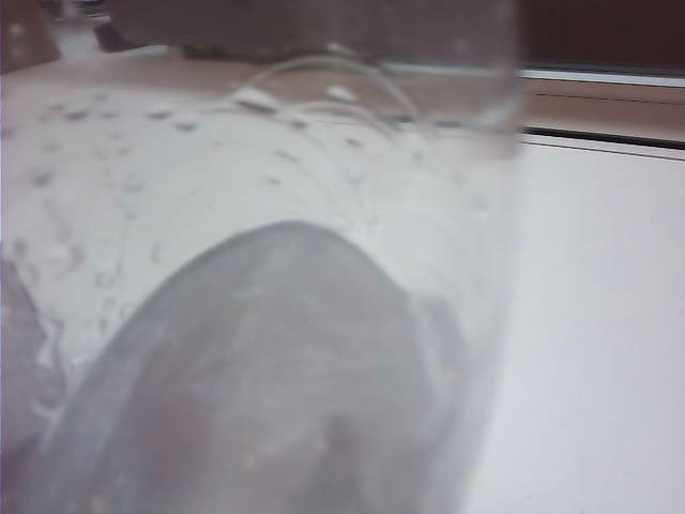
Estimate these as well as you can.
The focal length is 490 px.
In camera coordinates, point 618,139 has a depth of 39.0 cm.
From the lens, point 619,105 is about 44.3 cm away.
The camera is separated from point 431,271 by 31.1 cm.
For point 508,335 versus point 450,269, closer to the camera is point 508,335.
Going straight from point 450,269 to point 600,280 covers 8.6 cm.
